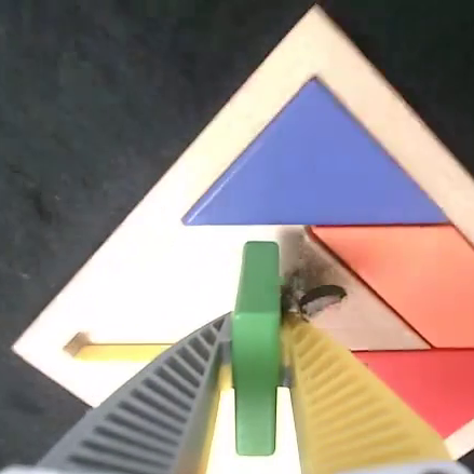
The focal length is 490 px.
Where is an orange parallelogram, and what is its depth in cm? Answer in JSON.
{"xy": [422, 286], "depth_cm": 13.1}
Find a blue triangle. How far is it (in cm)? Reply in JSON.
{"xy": [314, 167], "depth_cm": 11.9}
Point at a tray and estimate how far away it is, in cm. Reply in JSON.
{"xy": [131, 313], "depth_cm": 13.7}
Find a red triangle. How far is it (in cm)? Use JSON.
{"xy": [455, 378], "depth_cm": 14.1}
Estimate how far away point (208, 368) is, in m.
0.103
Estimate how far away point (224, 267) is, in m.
0.131
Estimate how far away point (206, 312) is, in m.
0.136
